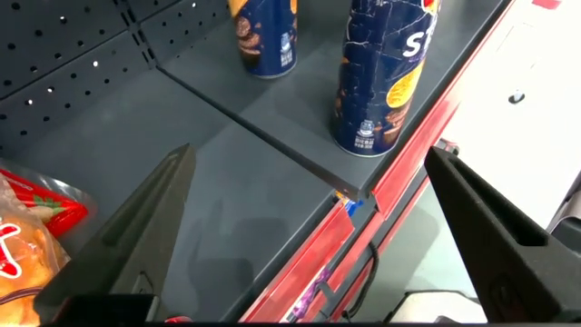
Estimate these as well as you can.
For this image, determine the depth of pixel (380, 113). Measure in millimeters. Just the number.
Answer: 242
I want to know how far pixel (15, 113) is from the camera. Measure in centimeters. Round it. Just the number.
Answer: 29
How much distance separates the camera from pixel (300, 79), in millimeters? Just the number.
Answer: 347
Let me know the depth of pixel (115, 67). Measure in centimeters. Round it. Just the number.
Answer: 34
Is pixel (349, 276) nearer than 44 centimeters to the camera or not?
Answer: No.
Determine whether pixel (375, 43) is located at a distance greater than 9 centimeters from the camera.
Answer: Yes.
